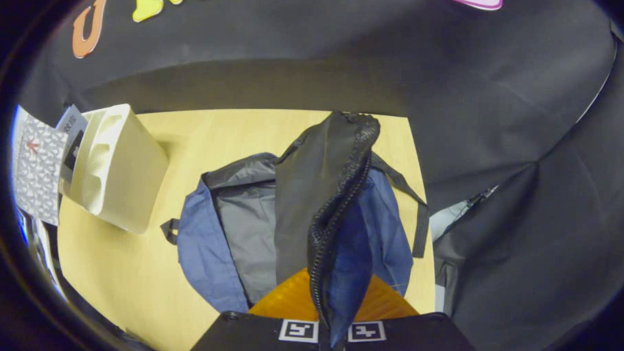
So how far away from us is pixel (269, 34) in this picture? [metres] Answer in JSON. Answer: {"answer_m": 0.332}
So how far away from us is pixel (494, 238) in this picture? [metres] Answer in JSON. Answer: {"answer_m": 0.672}
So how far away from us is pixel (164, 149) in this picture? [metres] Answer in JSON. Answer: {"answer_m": 0.515}
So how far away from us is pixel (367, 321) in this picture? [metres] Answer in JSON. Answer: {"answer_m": 0.072}
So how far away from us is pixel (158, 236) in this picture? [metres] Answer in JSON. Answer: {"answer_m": 0.398}
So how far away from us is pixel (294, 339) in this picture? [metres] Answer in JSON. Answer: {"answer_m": 0.060}
